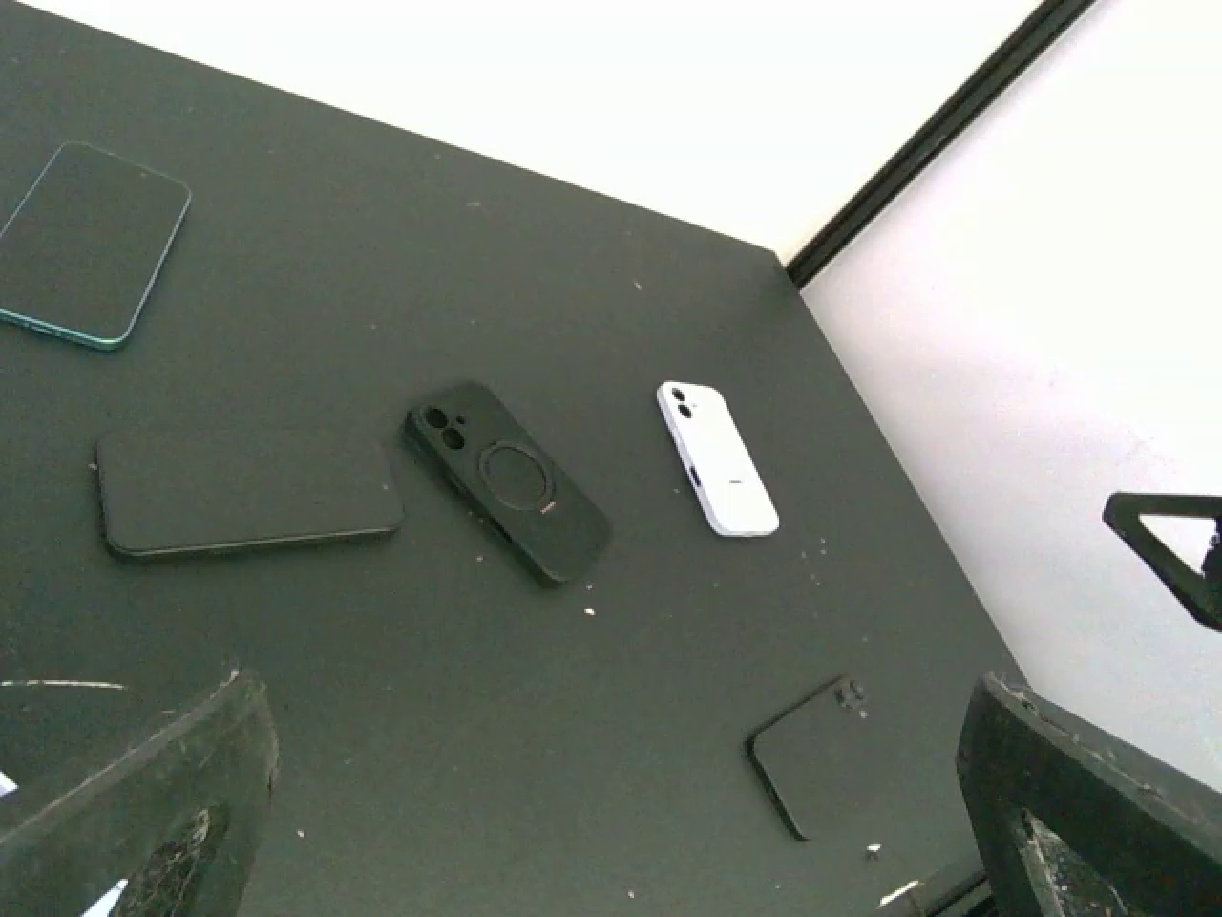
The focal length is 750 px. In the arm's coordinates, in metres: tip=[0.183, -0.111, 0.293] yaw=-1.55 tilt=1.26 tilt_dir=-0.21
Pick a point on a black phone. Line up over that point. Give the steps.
Black phone: at (468, 434)
Where the gripper would land: below the picture
Error right in the picture ~ 0.061 m
Error up in the picture ~ 0.305 m
Picture right, in the arm's axes = (cos(yaw), sin(yaw)) = (cos(-1.55), sin(-1.55)) = (0.021, -1.000)
Picture up, in the arm's axes = (-sin(yaw), cos(yaw)) = (1.000, 0.021)
Move = error right * picture right + error up * picture up = 0.061 * (0.021, -1.000) + 0.305 * (1.000, 0.021) = (0.306, -0.055) m
New position = tip + move = (0.183, -0.111) + (0.306, -0.055) = (0.489, -0.166) m
Distance to move = sqrt(0.306**2 + (-0.055)**2) = 0.311 m
Already lined up (within 0.02 m)? 0.311 >= 0.02, so no
